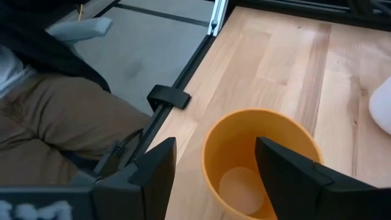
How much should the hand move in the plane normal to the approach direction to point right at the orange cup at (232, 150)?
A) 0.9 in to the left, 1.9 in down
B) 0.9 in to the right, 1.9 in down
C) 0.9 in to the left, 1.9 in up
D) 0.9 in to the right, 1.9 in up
B
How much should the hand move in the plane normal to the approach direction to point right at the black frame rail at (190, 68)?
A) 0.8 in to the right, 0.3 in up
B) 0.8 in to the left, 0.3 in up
B
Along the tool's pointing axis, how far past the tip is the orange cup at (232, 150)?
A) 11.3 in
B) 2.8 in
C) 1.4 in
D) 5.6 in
B
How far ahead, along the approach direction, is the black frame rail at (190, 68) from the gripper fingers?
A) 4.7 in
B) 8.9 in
B
